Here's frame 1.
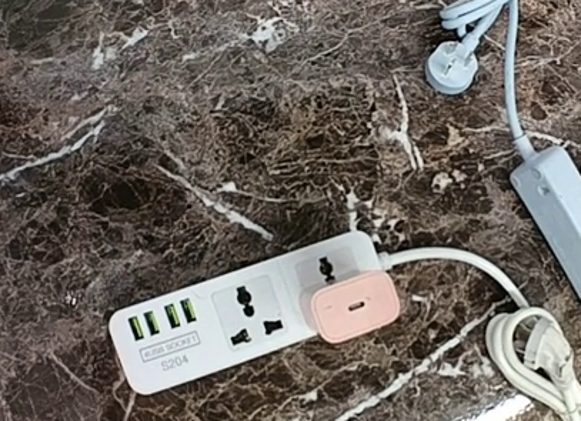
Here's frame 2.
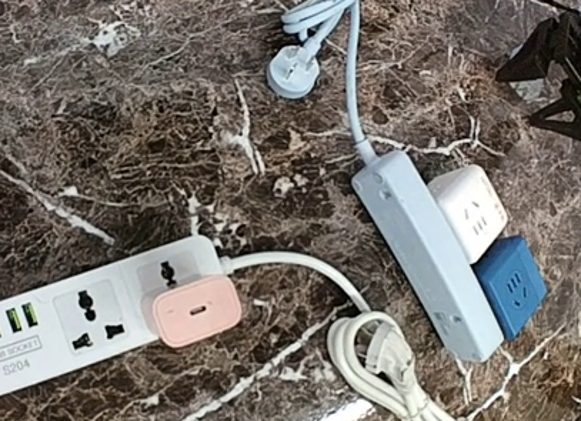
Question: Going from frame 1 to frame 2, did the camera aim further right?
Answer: yes

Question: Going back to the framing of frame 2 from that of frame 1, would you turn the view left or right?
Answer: right

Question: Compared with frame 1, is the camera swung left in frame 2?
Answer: no

